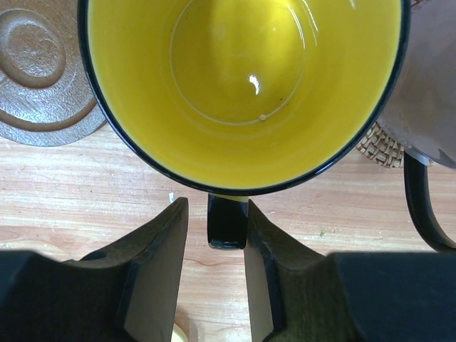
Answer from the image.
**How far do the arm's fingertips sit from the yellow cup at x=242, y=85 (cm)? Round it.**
Estimated at 7 centimeters.

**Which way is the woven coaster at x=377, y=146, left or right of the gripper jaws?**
Confirmed: right.

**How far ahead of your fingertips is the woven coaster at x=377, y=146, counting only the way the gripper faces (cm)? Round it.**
Roughly 4 centimeters ahead of the tips.

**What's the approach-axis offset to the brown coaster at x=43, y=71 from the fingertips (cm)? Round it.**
About 6 centimeters.

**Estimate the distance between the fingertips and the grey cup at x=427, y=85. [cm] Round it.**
11 centimeters away.

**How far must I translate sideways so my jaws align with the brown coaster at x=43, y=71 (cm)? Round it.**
Something like 10 centimeters to the left.

